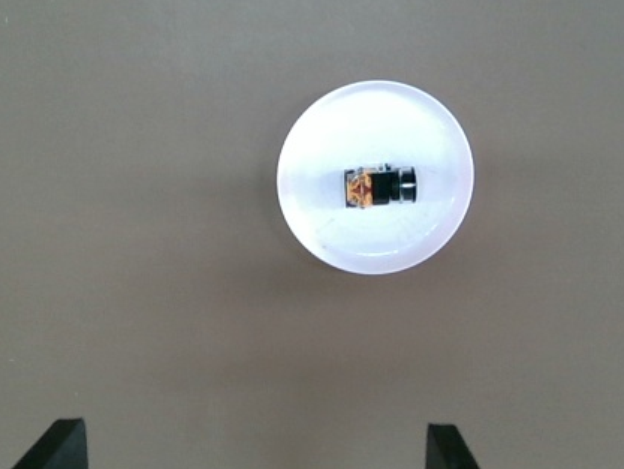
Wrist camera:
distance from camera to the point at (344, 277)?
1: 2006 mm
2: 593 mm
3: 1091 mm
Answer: 2
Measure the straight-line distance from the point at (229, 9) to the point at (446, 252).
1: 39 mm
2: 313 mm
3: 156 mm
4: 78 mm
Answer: 2
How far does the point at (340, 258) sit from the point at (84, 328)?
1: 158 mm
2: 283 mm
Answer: 2
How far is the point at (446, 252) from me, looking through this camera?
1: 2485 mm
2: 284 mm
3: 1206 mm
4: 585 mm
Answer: 4
